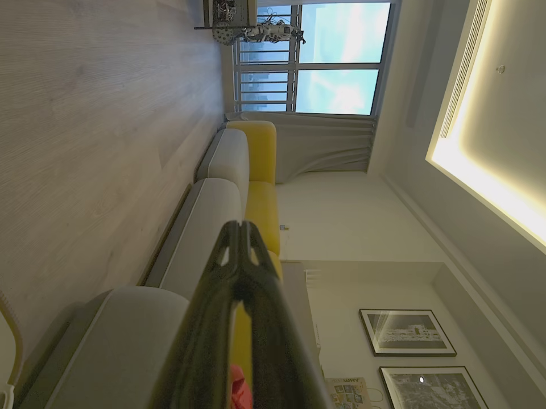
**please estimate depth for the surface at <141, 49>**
1087 mm

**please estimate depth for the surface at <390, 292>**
2662 mm

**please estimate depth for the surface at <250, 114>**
3688 mm

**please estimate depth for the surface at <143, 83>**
1116 mm

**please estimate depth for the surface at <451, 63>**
3008 mm

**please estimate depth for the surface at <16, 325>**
360 mm

